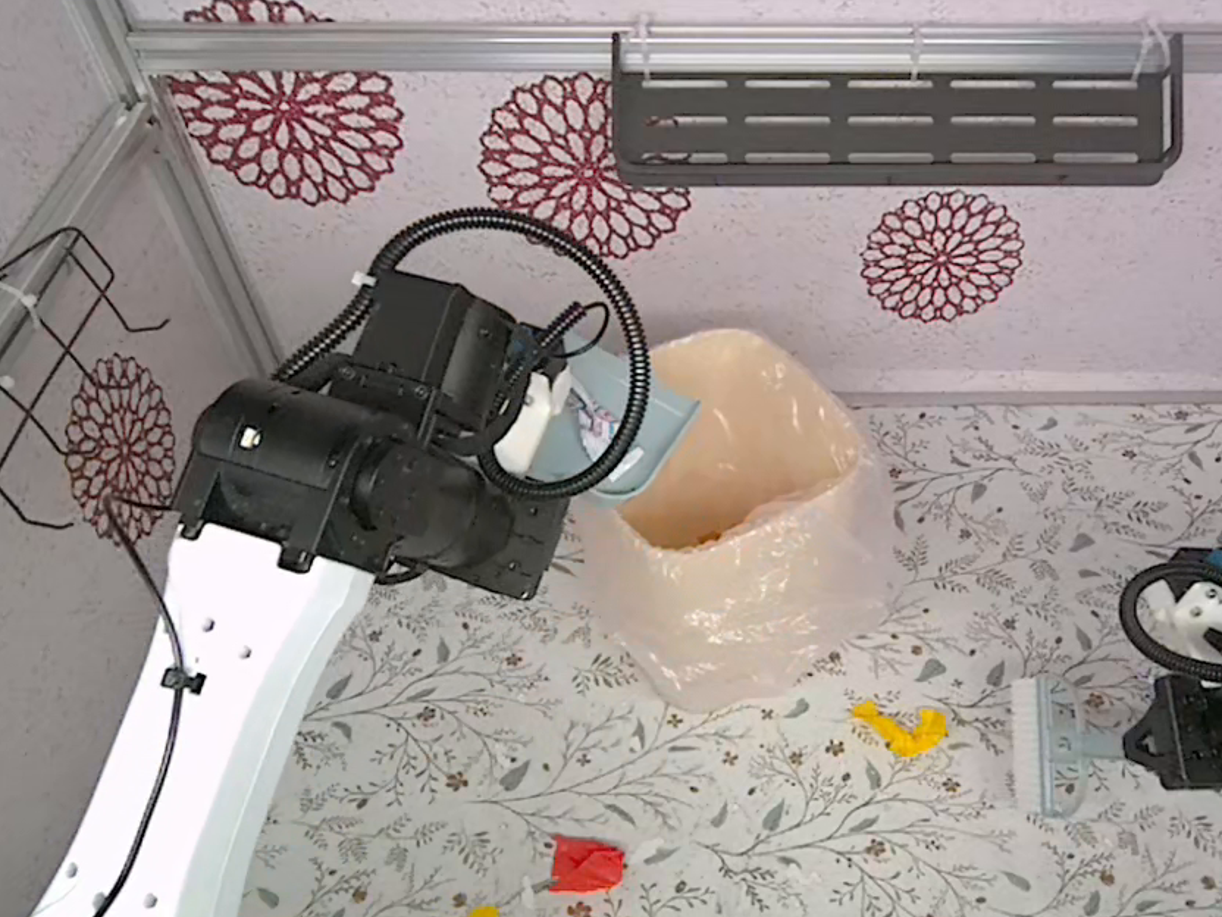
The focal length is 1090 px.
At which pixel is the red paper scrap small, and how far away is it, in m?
(575, 864), 0.891 m
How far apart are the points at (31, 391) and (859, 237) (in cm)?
74.0
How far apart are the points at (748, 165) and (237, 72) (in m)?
0.465
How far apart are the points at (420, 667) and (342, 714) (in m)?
0.078
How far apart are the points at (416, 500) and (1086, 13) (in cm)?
76.7
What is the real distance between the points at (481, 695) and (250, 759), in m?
0.589
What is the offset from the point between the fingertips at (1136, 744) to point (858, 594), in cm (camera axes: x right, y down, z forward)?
-18.1, -9.5, 9.0
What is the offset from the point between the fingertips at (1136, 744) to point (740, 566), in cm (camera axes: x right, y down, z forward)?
-27.1, -11.9, 3.7
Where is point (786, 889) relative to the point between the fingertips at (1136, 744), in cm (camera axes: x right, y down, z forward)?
-23.5, 15.0, 14.3
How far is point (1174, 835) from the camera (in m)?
0.922
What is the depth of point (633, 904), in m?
0.879
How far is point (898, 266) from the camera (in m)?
1.153
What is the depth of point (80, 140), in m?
0.908
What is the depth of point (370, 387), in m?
0.488
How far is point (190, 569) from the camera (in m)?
0.420
